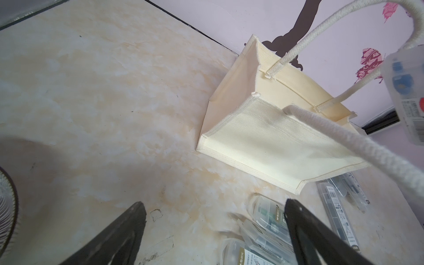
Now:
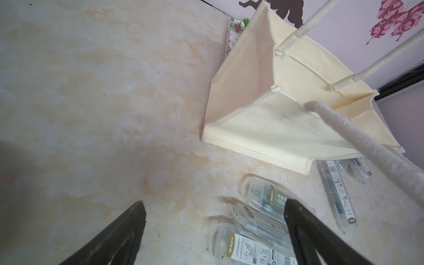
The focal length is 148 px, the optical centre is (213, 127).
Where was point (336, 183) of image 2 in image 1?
[337, 208]
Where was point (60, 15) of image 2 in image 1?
[102, 45]
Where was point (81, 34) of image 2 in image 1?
[117, 61]
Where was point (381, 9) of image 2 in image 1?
[363, 57]
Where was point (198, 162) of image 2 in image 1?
[209, 177]
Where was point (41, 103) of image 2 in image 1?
[80, 114]
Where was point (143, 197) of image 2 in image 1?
[160, 206]
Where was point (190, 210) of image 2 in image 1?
[202, 223]
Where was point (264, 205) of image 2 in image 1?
[270, 224]
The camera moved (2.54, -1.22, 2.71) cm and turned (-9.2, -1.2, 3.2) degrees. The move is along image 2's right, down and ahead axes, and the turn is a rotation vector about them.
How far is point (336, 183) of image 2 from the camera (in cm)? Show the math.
Same point in image 1: (337, 208)
Lens distortion: small, but non-square pixels can throw off triangulation
Depth ≈ 30.2 cm
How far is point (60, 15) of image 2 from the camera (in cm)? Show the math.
Same point in image 1: (102, 45)
Lens distortion: small, but non-square pixels can throw off triangulation
Depth ≈ 22.9 cm
